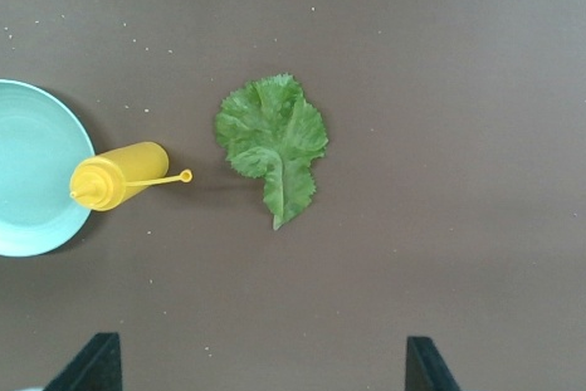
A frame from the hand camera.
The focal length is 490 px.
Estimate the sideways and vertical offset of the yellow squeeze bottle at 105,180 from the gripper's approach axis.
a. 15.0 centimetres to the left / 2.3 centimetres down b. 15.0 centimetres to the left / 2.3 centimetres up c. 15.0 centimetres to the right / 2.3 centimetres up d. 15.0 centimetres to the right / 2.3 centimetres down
b.
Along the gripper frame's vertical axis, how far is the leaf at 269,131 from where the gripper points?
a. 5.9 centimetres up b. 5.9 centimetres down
a.
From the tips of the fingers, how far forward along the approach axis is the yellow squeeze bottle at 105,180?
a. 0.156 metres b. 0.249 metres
b.
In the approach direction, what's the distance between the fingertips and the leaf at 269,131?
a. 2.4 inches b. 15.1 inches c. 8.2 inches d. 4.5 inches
b.
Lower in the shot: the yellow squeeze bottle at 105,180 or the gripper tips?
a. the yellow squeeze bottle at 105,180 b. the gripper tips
b.
